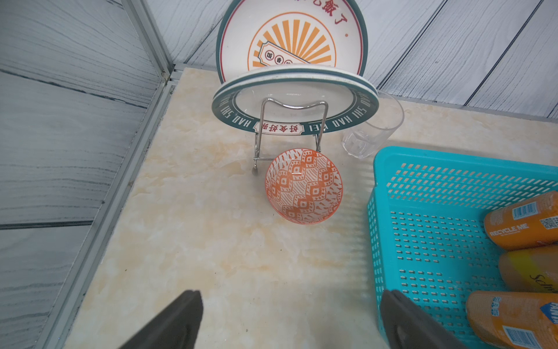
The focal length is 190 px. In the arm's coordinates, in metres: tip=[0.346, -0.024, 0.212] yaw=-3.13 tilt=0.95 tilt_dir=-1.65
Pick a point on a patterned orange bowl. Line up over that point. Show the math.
Patterned orange bowl: at (303, 185)
Spot straight below the gripper: (269, 293)
Error right in the image ~ 0.052 m
Error up in the image ~ 0.152 m
Image right, in the arm's axes = (cos(yaw), sin(yaw)) = (cos(-3.13), sin(-3.13)) = (-1.000, -0.012)
Image up, in the arm's axes = (-sin(yaw), cos(yaw)) = (0.012, -1.000)
Move = error right * image right + error up * image up = 0.052 * (-1.000, -0.012) + 0.152 * (0.012, -1.000) = (-0.050, -0.153) m
Goal = tip + move = (0.346, -0.024) + (-0.050, -0.153) = (0.296, -0.177) m
Distance to move = sqrt((-0.050)**2 + (-0.153)**2) = 0.161 m
Lined up before the move (within 0.02 m)? 0.161 >= 0.02, so no
